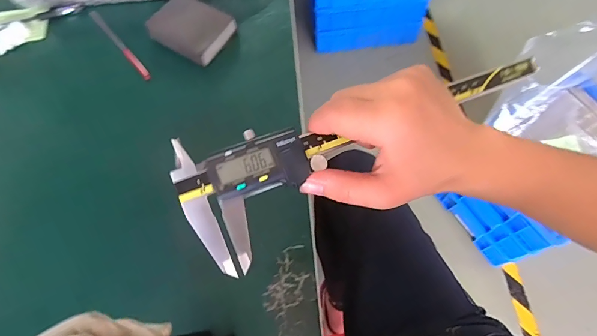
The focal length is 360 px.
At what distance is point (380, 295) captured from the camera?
49.7 cm

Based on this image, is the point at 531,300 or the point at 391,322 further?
the point at 531,300

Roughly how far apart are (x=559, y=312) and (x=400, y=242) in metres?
0.587

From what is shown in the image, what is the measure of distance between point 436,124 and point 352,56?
125.8 centimetres

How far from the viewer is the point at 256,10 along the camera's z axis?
19.17 inches

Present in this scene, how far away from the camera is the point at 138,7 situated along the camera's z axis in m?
0.507

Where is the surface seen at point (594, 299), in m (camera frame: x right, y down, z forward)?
(0.618, 0.275, 0.758)

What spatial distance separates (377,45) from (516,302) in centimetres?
92.5

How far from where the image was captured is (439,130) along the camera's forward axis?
217 millimetres

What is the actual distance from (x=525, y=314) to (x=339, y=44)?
3.294ft

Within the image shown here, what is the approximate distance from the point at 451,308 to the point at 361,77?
3.561 ft

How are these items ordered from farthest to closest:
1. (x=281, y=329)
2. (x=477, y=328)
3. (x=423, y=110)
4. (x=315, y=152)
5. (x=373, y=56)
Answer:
(x=373, y=56)
(x=477, y=328)
(x=281, y=329)
(x=315, y=152)
(x=423, y=110)

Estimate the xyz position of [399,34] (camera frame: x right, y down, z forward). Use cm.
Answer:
(35.5, -47.2, 128.0)

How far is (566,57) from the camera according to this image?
2.535 ft

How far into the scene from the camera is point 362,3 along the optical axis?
1.149 meters

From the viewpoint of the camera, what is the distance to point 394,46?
1334 mm

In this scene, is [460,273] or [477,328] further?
[460,273]

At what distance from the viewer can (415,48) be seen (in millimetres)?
1337

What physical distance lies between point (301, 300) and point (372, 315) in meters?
0.196

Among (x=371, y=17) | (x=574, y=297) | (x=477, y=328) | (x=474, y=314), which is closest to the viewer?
(x=477, y=328)

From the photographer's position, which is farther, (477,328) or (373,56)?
(373,56)

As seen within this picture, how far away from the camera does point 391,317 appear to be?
1.575 ft

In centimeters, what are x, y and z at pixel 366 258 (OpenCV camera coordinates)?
(9.7, 13.1, 52.2)
